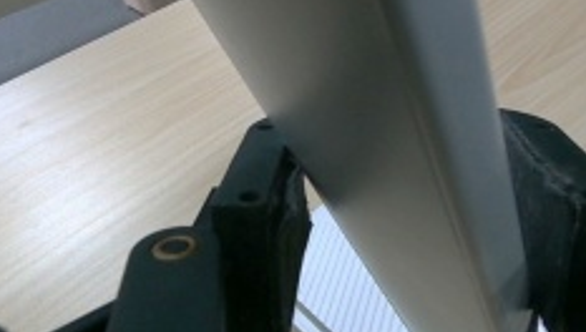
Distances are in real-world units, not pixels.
The direct distance between the point at (11,275) and the point at (547,295) works out to 30 cm.
The point at (11,275) lies at roughly 32 cm from the camera.
In this image, the depth of the point at (260,252) is roughly 8 cm.
The range from the camera to the point at (21,199) is 36 cm.
Looking at the point at (16,147) and the point at (557,76), the camera sits closer to the point at (557,76).
